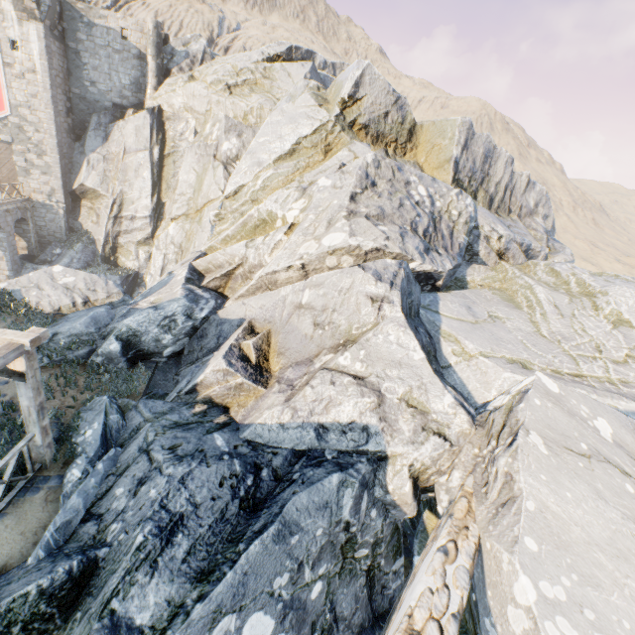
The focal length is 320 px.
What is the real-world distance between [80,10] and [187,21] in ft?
131

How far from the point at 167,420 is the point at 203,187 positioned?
58.2ft

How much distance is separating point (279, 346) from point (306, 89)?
63.6 feet

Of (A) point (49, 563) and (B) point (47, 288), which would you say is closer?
(A) point (49, 563)

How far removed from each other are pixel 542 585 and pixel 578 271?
1281 centimetres

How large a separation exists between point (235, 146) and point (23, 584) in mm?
21861

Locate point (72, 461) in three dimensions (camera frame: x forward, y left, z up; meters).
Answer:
(6.84, 5.27, -3.11)

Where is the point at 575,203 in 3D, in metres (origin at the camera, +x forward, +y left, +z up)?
(51.72, -42.10, 18.51)

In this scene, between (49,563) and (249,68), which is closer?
(49,563)

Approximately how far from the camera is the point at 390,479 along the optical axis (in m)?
5.19

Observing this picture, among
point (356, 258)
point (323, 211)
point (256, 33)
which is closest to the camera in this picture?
point (356, 258)

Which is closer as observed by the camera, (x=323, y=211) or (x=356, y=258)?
(x=356, y=258)

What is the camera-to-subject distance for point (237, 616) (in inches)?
154

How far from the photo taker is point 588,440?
172 inches

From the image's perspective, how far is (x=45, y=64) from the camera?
74.0ft

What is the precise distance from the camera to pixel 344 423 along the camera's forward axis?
5.82 m

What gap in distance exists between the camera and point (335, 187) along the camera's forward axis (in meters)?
11.1

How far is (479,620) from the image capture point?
404 centimetres

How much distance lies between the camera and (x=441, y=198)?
13719mm

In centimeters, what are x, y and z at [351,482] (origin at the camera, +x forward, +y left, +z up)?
(501, -54, -261)

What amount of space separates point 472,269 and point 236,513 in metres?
14.4

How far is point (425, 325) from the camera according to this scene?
946 cm

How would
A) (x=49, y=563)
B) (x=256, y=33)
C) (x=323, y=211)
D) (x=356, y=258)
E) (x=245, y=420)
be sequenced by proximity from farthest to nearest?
(x=256, y=33) → (x=323, y=211) → (x=356, y=258) → (x=245, y=420) → (x=49, y=563)
